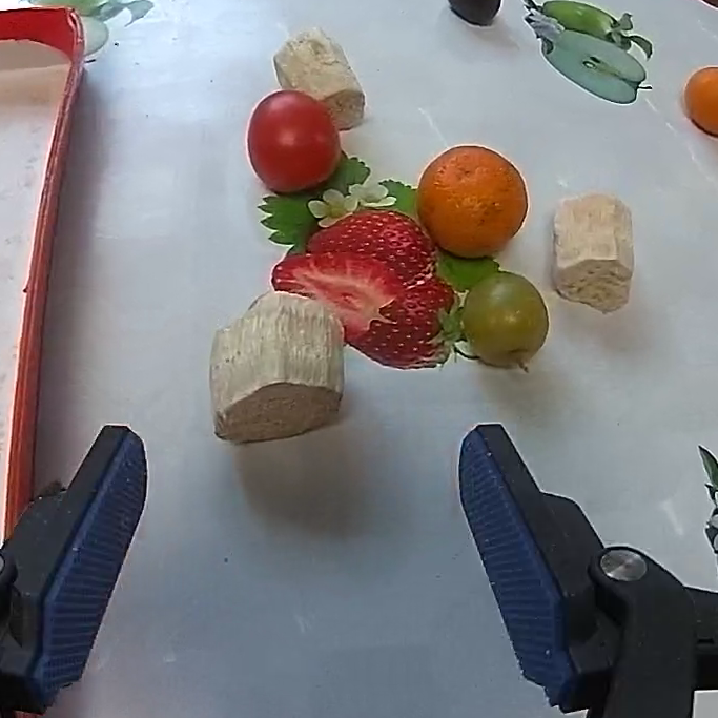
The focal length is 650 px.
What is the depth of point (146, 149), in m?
0.234
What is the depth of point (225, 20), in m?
0.284
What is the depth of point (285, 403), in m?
0.156
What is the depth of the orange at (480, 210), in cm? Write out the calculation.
True size ≈ 3.5 cm
Endpoints: (432, 161), (509, 239)
Apparent size = √((509 − 432)² + (239 − 161)²) = 110 px
Depth = focal length × true size ÷ apparent size = 650 × 3.5 ÷ 110 = 20.7 cm
